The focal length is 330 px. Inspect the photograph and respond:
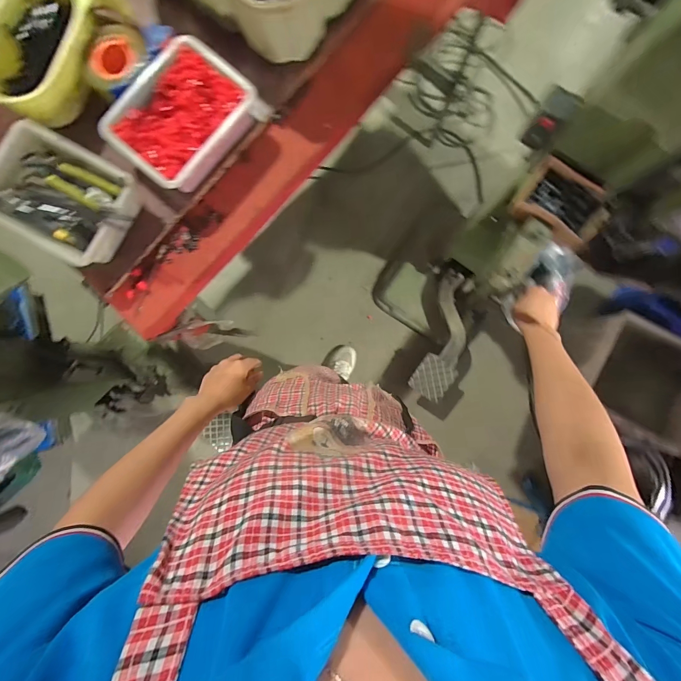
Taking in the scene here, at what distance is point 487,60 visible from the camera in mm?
1455

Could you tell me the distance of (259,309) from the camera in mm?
1364

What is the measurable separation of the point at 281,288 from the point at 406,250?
0.53m

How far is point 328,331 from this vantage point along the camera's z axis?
142.5 centimetres

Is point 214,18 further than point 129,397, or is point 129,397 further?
point 129,397

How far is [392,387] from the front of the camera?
4.738 ft

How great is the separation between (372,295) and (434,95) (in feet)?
2.93

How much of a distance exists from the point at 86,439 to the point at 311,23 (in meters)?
1.73

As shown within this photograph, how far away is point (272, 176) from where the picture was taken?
0.67 m

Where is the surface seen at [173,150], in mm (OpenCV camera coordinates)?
(-301, -343, 603)

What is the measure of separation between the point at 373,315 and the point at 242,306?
1.764ft

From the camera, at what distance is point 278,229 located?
1337 millimetres

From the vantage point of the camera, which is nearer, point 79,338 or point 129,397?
point 129,397

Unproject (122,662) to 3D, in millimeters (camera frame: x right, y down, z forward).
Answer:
(-95, 140, 145)

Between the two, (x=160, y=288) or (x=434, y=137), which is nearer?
(x=160, y=288)

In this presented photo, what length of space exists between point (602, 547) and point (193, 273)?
2.236ft

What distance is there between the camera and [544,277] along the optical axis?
0.69m

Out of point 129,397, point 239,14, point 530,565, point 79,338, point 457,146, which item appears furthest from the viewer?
point 79,338

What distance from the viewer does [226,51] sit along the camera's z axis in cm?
66.0

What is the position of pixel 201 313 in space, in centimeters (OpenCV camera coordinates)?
(-47.2, -9.3, 113.7)

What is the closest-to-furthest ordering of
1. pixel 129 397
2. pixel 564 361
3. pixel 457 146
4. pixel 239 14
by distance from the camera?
pixel 564 361 → pixel 239 14 → pixel 129 397 → pixel 457 146

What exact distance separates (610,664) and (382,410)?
34.8 cm

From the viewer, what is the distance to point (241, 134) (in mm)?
628
